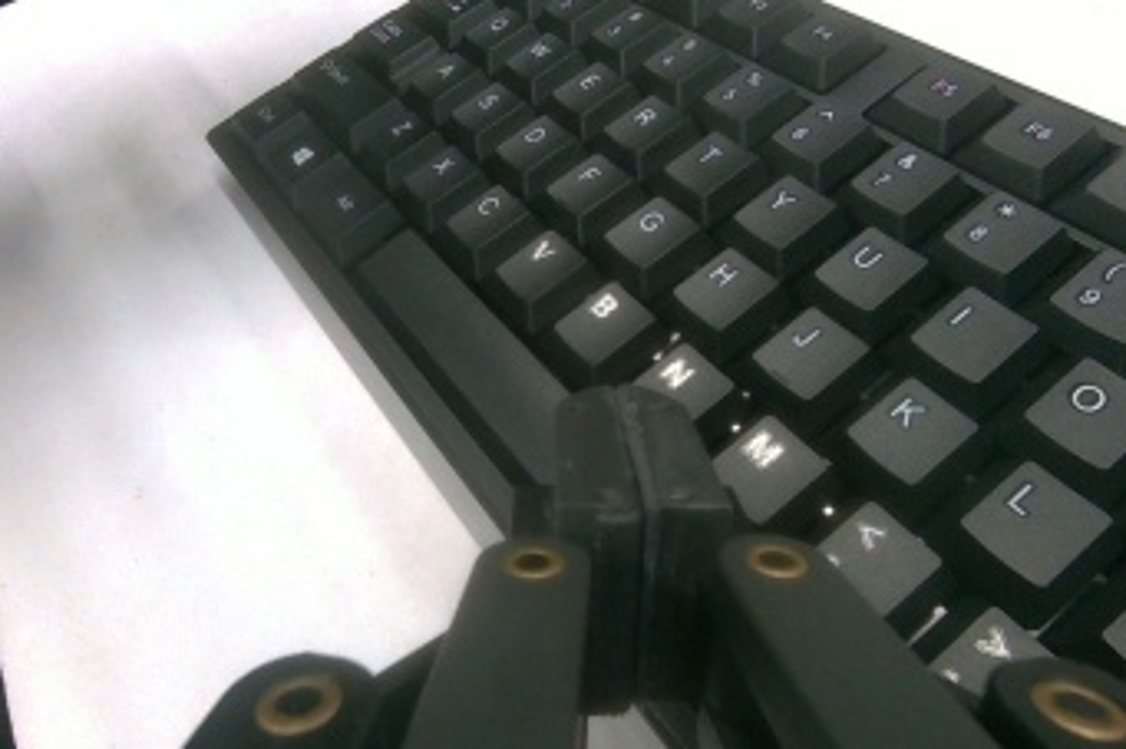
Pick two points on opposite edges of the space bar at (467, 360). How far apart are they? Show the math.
Actual span ~ 1.7 cm
Edges: (436, 388), (506, 327)
Span in pixels = sqrt((506 - 436)**2 + (388 - 327)**2) = 93 px
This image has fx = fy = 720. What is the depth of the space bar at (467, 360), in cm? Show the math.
Depth = focal length * actual span / span in pixels = 720 * 1.7 / 93 = 13.2 cm
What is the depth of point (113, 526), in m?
0.15
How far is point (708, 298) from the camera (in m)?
0.12
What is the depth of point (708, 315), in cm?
12.0
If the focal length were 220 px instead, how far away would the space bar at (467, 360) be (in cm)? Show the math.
Depth = focal length * actual span / span in pixels = 220 * 1.7 / 93 = 4.0 cm
